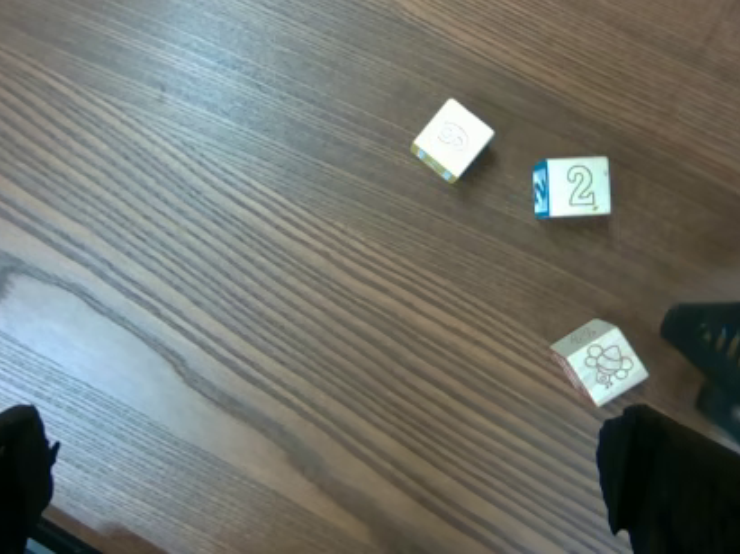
Suppose the robot spins its wrist half a turn around the camera's viewing axis. Would the picture cube @ 602,362 then appear right or left of the plain cube @ 454,137?
(1) right
(2) left
-> (2)
With x increasing rightward in the image, would sorting the list [the plain cube @ 454,137, the picture cube @ 602,362] by ascending x leave it unchanged?
(1) yes
(2) no
-> (1)
